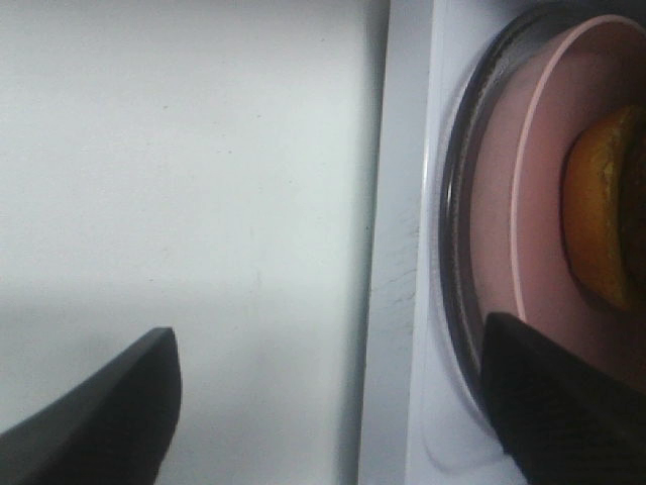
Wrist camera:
The alignment correction needed for the pink plate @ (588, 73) in the gripper frame is 14.4 centimeters right and 5.1 centimeters up.
The remaining forward travel before the fingers are even with the pink plate is 17.5 centimeters.
